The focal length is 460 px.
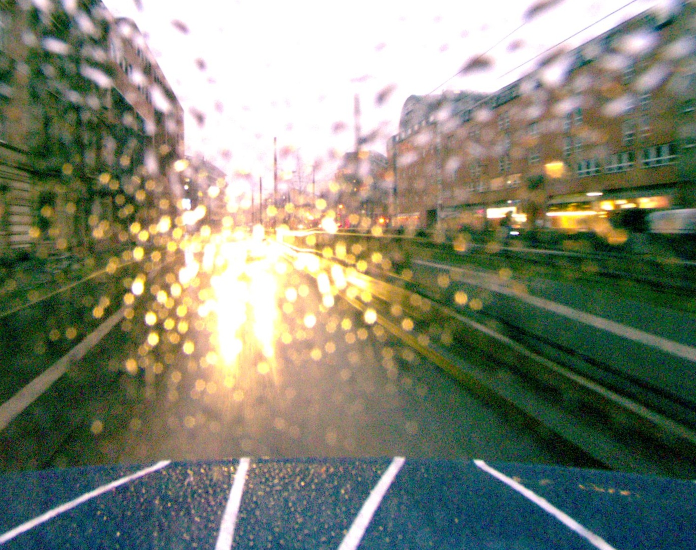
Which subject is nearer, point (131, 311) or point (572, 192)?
point (131, 311)

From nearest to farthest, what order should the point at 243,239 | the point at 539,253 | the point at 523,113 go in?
1. the point at 243,239
2. the point at 539,253
3. the point at 523,113

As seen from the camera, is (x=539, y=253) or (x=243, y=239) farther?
(x=539, y=253)

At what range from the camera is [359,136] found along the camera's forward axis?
440 inches

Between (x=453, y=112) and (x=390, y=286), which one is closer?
(x=390, y=286)

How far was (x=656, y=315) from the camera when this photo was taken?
9729mm

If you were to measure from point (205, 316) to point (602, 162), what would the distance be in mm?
54599

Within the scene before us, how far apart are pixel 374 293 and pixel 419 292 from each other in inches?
77.5

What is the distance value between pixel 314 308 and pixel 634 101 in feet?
163

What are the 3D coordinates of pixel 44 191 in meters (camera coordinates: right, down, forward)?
(-15.18, -4.04, 19.90)

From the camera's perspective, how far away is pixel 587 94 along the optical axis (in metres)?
50.5

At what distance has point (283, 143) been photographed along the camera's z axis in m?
41.7

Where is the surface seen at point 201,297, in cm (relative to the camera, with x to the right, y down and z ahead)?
(-355, 55, 1053)

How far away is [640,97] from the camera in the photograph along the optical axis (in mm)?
44886

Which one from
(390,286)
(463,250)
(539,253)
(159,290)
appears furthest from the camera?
(463,250)

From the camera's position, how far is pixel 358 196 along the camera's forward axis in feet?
37.3

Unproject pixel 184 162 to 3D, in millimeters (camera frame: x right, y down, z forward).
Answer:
(-26817, -18145, 69259)

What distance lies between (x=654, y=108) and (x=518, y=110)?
19694 millimetres

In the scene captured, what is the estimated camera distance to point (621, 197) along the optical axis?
46876 mm

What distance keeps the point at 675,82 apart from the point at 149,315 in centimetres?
4694

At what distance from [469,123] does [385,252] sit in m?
71.1

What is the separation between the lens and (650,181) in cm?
4480

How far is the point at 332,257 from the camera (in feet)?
46.3
